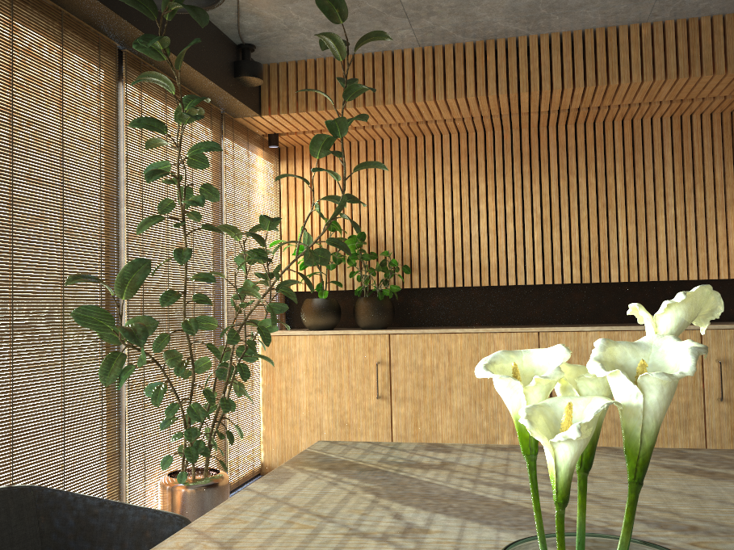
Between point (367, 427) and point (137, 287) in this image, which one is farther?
point (367, 427)

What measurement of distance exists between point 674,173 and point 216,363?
4.21m

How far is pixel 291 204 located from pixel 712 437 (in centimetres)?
417

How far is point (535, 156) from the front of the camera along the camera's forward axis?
21.4 feet

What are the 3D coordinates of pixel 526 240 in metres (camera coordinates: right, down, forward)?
(1.44, -0.31, 6.50)

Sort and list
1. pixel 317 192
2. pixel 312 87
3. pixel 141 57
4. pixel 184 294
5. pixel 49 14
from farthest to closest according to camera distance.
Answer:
pixel 317 192, pixel 312 87, pixel 141 57, pixel 184 294, pixel 49 14

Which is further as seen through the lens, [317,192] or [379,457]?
[317,192]

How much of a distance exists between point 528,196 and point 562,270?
0.76m

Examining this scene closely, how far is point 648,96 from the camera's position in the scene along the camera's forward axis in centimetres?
563

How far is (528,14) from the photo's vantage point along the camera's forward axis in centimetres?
504

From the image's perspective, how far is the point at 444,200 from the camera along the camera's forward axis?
271 inches

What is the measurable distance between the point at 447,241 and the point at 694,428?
2.56 m

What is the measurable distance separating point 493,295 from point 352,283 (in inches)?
52.6

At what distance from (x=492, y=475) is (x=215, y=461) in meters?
3.60

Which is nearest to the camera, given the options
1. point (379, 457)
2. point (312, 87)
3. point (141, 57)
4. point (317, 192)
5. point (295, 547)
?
point (295, 547)

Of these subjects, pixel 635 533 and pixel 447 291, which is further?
pixel 447 291

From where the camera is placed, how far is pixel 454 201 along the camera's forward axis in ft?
21.8

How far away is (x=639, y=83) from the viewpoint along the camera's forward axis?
5.29m

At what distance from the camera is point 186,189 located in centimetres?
436

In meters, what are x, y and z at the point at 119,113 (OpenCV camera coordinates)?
(-1.50, -0.98, 4.30)

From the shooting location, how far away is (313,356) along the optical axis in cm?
626

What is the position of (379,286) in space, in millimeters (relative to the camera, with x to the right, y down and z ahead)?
(115, 101, 6416)

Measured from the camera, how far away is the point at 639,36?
5.27 m
